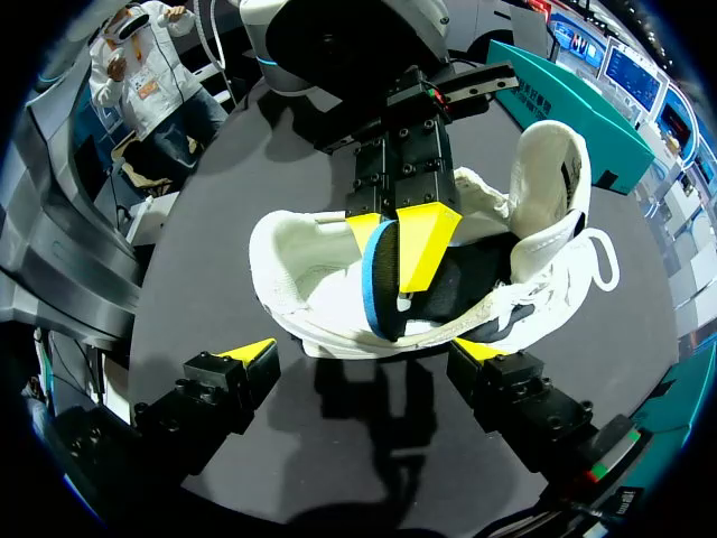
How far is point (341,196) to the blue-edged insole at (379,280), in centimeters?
19 cm

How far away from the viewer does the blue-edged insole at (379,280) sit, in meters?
0.09 m

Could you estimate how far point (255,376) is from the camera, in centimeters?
8 cm

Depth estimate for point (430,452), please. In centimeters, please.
14 cm

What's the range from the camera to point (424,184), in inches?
4 in

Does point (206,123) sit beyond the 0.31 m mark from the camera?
yes

